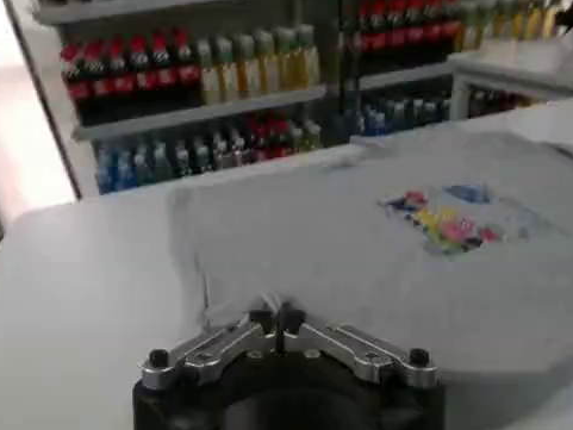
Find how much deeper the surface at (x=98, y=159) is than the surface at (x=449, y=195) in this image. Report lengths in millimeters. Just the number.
953

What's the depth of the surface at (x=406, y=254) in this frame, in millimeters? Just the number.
420

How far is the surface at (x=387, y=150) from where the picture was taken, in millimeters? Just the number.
676

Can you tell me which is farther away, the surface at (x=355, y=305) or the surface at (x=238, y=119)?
surface at (x=238, y=119)

